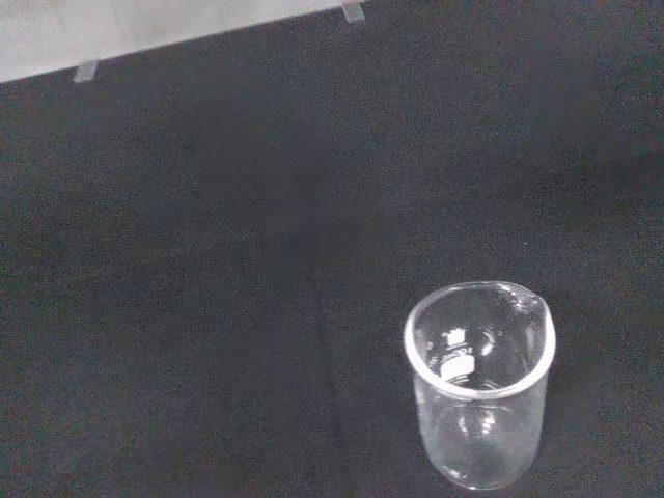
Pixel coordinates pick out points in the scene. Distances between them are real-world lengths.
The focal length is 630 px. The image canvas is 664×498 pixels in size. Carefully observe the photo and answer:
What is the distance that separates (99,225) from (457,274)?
25.9cm

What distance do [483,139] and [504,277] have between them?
0.137 meters

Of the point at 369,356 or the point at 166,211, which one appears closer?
the point at 369,356

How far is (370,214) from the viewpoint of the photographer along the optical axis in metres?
0.422

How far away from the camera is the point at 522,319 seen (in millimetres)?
282

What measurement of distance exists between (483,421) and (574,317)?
11.3 centimetres

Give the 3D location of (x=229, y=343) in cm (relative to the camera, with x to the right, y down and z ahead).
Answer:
(-6.0, 5.4, 36.0)

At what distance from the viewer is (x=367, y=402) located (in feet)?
1.045

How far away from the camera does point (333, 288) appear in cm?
37.8

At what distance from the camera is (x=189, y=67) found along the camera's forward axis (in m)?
0.617

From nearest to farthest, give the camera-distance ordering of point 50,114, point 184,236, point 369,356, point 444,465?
point 444,465, point 369,356, point 184,236, point 50,114

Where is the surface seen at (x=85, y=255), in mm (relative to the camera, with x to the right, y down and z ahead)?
(-171, 4, 438)

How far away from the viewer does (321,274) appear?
0.389 metres

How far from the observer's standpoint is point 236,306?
14.96 inches

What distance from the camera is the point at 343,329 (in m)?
0.354

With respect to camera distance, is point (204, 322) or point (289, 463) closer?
point (289, 463)

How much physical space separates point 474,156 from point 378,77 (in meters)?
0.144

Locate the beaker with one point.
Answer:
(479, 385)
